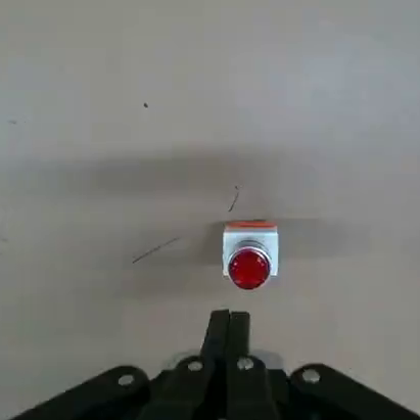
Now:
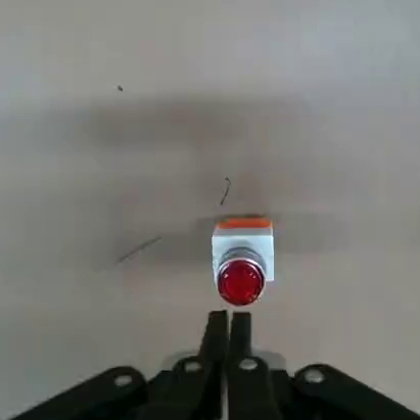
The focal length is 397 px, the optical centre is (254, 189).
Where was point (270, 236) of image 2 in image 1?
[275, 234]
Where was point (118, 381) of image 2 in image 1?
on the gripper
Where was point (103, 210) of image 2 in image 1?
[123, 213]
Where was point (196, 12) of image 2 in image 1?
[214, 41]
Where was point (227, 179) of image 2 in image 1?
[236, 187]
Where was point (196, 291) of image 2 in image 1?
[205, 292]
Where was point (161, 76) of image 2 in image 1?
[182, 94]
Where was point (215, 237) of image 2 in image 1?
[225, 234]
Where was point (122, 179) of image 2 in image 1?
[142, 185]
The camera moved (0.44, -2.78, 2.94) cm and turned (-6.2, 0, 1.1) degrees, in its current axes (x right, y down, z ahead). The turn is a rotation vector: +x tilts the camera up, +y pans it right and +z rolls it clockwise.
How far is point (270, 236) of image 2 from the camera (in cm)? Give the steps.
In image 1: (275, 234)
Lens distortion: small
With the camera's turn undone = (275, 234) rotated by (6.2, 0, -1.1) degrees = (275, 190)
Disparity in y = 190 − 236 = -46 px
Pixels from centre = 190 − 189 = 1 px
Depth = (focal length × move down − pixels from centre × move ahead) ÷ disparity = (397 × (-2.78) − 1 × 2.94) ÷ (-46) = (-1103.66 − 2.94) ÷ (-46) = -1106.6 ÷ (-46) = 24.1 cm
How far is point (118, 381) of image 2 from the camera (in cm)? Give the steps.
In image 1: it moves with the camera, so can't triangulate
Depth by eye ≈ 10.2 cm
